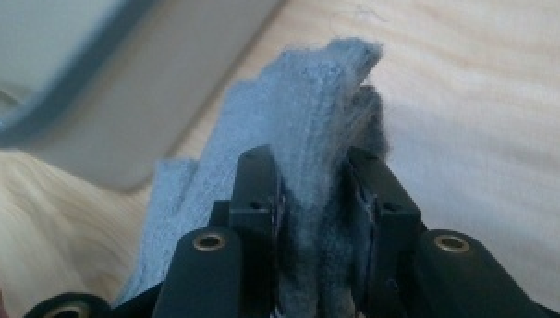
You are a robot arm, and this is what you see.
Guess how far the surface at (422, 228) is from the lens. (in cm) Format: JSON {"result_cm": 8}
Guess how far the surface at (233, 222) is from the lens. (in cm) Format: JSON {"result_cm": 8}
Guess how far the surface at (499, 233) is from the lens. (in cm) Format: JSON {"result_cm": 16}
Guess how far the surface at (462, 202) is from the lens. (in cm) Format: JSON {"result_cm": 17}
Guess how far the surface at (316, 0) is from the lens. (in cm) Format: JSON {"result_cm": 26}
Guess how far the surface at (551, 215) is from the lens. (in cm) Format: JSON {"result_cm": 15}
